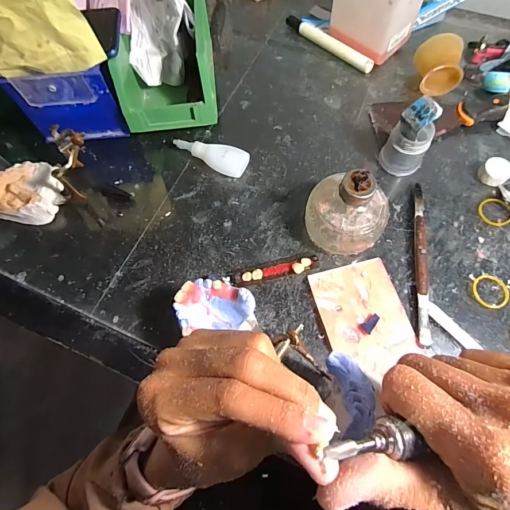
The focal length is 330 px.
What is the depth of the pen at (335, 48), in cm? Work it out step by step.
Opposite edges: (286, 17), (372, 69)
Physical size across the line of sight ≈ 13.4 cm
Apparent size = √((372 − 286)² + (69 − 17)²) = 100 px
Distance = focal length × physical size ÷ apparent size = 330 × 13.4 ÷ 100 = 44.2 cm
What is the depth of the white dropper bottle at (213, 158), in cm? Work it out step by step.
Opposite edges: (172, 142), (247, 167)
Physical size across the line of sight ≈ 8.9 cm
Apparent size = √((247 − 172)² + (167 − 142)²) = 79 px
Distance = focal length × physical size ÷ apparent size = 330 × 8.9 ÷ 79 = 37.2 cm
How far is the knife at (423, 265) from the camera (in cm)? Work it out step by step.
Opposite edges: (417, 184), (424, 348)
Physical size across the line of sight ≈ 16.1 cm
Apparent size = √((424 − 417)² + (348 − 184)²) = 164 px
Distance = focal length × physical size ÷ apparent size = 330 × 16.1 ÷ 164 = 32.4 cm
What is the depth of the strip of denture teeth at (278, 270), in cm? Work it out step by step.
Opposite edges: (230, 279), (317, 261)
Physical size across the line of sight ≈ 8.7 cm
Apparent size = √((317 − 230)² + (279 − 261)²) = 89 px
Distance = focal length × physical size ÷ apparent size = 330 × 8.7 ÷ 89 = 32.3 cm
